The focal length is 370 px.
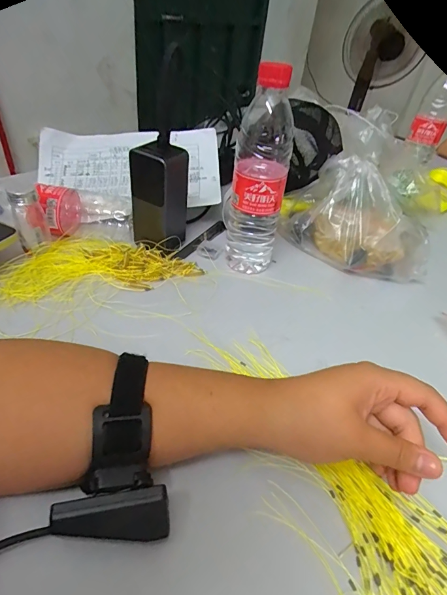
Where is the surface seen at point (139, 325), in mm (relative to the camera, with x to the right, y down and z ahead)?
(-88, 30, 383)

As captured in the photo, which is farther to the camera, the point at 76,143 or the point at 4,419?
the point at 76,143

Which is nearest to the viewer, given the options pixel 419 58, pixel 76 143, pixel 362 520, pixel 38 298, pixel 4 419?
pixel 4 419

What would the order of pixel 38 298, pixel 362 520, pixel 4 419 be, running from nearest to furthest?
pixel 4 419, pixel 362 520, pixel 38 298

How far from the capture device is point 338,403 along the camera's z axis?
0.24 m

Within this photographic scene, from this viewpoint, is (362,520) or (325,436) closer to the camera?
(325,436)

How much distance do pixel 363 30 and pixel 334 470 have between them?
6.596 feet

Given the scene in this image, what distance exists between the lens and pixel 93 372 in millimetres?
240

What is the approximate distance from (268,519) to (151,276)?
27.8cm

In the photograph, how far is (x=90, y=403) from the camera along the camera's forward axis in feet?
0.75

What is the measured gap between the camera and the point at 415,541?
0.838ft

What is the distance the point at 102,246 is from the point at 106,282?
0.06 metres

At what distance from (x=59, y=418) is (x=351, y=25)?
205.5 centimetres

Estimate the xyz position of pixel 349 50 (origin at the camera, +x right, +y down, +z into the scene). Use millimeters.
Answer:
(599, -1173, 1732)

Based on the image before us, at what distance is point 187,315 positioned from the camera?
39.7 centimetres

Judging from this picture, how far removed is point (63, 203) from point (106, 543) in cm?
37.2

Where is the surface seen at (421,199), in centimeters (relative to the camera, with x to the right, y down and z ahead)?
(31.4, -15.6, 57.8)

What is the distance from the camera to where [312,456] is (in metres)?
0.23

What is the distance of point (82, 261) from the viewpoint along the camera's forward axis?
1.443 ft

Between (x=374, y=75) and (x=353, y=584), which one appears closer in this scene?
(x=353, y=584)

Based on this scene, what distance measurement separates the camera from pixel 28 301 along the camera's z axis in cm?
38.7

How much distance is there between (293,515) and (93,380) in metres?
0.17

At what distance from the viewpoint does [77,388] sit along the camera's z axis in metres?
0.23
